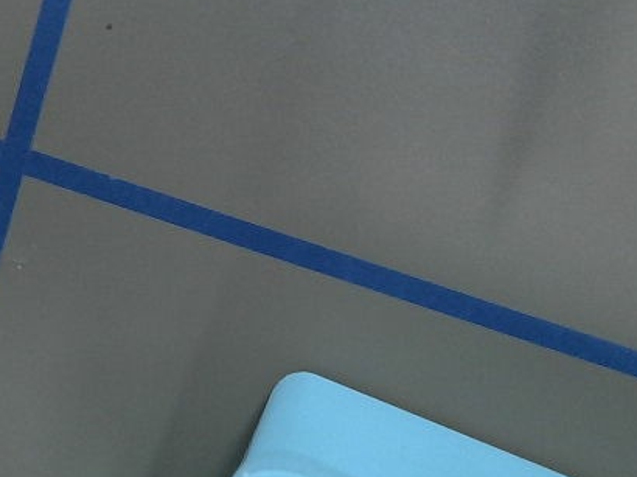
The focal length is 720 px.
The spot at (396, 311) lies at roughly 29.1 centimetres from the camera.
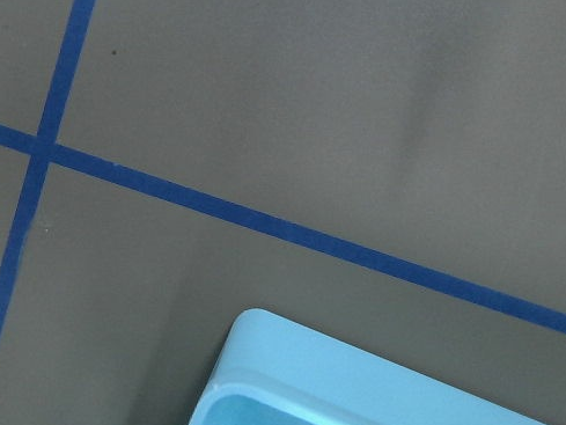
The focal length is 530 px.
The spot at (179, 363) lies at roughly 30.4 centimetres from the camera.
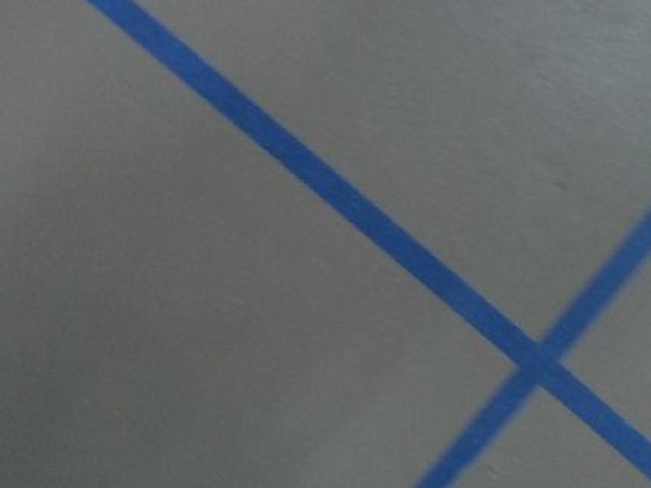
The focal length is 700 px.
The spot at (237, 18) lies at roughly 25.4 centimetres from the camera.
